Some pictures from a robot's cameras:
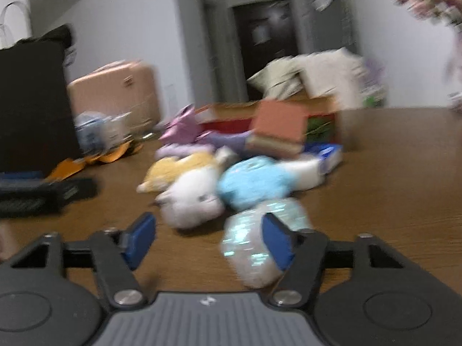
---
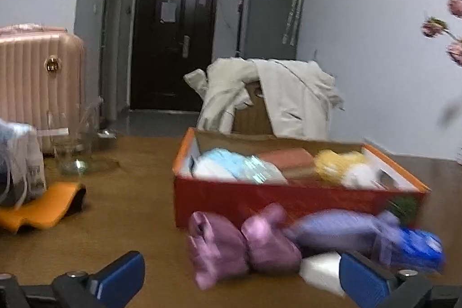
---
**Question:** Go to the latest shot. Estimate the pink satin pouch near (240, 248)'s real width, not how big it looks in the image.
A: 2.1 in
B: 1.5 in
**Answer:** A

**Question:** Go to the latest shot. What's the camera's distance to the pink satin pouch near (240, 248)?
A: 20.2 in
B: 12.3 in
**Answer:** B

